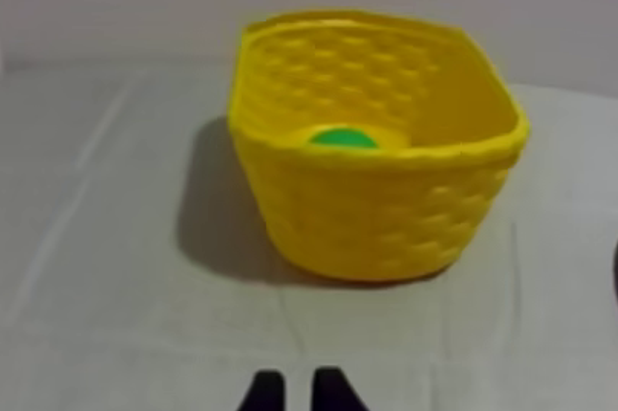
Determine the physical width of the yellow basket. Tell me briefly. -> 6.7 in wide.
